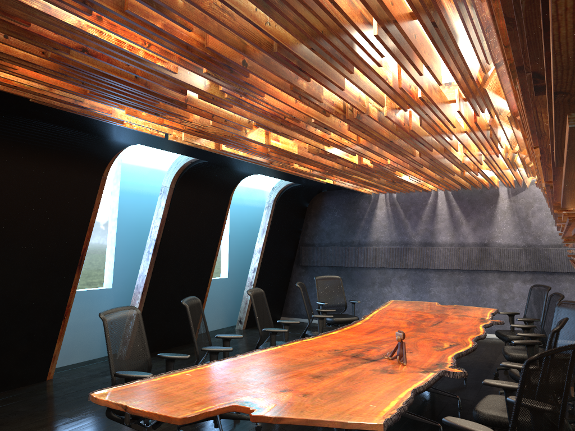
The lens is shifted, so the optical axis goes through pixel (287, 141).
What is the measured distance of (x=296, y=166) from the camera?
756 cm

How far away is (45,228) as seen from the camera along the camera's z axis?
6044 millimetres

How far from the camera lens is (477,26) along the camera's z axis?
8.14 feet

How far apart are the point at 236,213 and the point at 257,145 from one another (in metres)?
5.64

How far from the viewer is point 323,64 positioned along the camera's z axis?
347 centimetres

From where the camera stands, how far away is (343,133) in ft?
17.1

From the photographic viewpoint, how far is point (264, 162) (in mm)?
7029

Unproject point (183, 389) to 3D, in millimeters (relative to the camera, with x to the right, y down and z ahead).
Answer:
(-679, 1624, 3229)

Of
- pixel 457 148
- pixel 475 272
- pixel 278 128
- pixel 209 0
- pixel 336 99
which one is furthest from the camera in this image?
pixel 475 272

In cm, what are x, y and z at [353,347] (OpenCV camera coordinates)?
(62, 192, 460)

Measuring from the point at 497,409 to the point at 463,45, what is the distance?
2.65 m

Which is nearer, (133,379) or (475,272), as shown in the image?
(133,379)

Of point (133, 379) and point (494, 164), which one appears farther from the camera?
point (494, 164)

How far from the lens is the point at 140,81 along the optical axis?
12.1ft

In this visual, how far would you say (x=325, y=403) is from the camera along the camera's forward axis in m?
2.94

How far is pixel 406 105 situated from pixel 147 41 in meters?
2.32

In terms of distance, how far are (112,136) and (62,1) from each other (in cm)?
374

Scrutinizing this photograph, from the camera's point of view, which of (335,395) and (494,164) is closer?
(335,395)

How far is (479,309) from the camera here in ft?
24.6

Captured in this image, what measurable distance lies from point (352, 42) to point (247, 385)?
236 centimetres

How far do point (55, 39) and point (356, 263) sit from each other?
9.44 m

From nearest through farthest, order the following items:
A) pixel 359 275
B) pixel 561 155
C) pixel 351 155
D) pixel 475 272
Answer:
pixel 561 155, pixel 351 155, pixel 475 272, pixel 359 275

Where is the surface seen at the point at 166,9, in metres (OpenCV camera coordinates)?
(-0.63, -0.69, 2.57)
